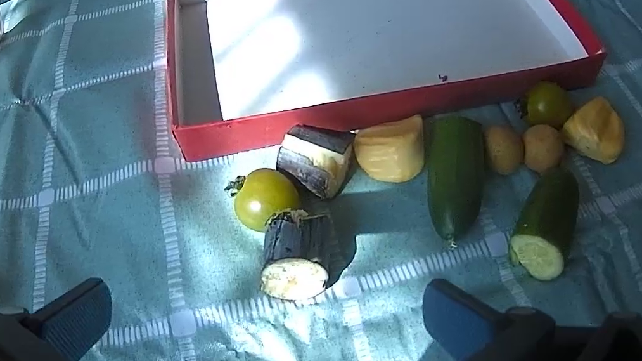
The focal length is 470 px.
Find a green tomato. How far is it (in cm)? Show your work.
Location: (267, 192)
Opposite edges: (235, 214), (288, 179)
Span in the image = √((288 - 235)² + (214 - 179)²) = 64 px
Physical span ≈ 3.4 cm
Depth = focal length · physical span / span in the image = 470 · 3.4 / 64 = 25.0 cm
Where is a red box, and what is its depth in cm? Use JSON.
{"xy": [344, 35], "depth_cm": 35.2}
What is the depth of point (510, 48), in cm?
32.9
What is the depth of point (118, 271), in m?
0.26
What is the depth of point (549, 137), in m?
0.25
